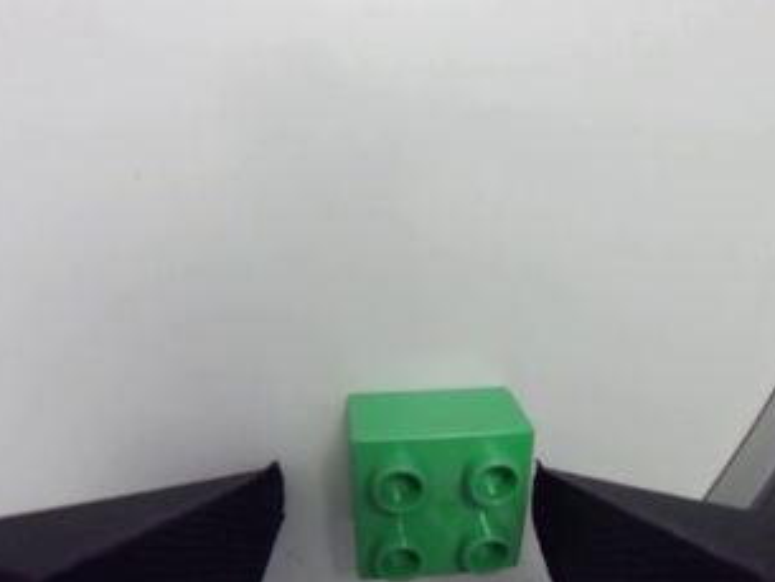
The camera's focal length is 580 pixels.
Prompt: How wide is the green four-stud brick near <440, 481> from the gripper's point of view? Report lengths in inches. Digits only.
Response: 1.2

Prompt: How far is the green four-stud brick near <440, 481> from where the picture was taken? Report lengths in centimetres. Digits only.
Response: 9.7

